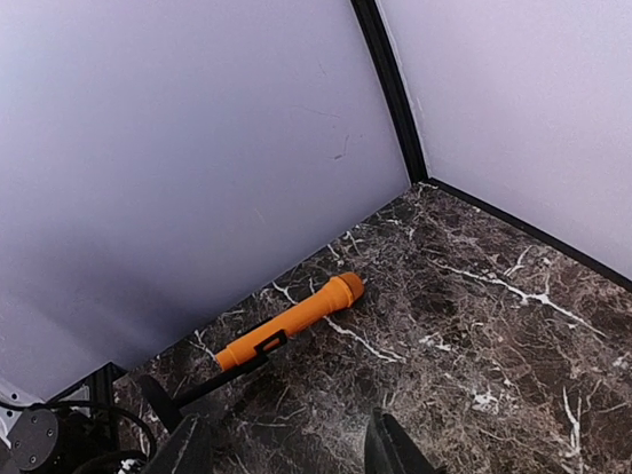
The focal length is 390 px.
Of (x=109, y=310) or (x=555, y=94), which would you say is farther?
(x=109, y=310)

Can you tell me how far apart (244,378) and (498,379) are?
344mm

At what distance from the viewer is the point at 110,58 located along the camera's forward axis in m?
0.46

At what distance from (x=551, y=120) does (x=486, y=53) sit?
126mm

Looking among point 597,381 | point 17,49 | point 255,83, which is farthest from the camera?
point 255,83

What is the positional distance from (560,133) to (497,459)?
393mm

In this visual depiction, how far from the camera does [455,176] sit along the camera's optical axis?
704 millimetres

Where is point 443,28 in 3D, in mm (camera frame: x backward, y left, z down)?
(-498, -191, -302)

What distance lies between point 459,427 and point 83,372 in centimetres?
66.4

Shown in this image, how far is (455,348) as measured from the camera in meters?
0.46

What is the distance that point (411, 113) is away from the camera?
709mm

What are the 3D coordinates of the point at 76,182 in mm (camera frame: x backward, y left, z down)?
(-510, 360, -82)

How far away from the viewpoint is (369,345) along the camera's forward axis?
0.51 meters

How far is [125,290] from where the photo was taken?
61.7cm

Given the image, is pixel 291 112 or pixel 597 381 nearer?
pixel 597 381

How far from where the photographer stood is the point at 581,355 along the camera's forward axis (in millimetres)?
375

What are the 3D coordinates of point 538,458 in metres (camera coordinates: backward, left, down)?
(-0.313, -0.231, 0.223)

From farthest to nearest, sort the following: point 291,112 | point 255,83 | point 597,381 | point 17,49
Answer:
point 291,112, point 255,83, point 17,49, point 597,381

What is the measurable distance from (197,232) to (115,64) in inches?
12.06

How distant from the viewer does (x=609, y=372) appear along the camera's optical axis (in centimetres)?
34.2

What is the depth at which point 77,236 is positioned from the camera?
54.2 cm

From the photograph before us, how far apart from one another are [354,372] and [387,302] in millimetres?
118

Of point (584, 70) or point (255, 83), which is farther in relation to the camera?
point (255, 83)
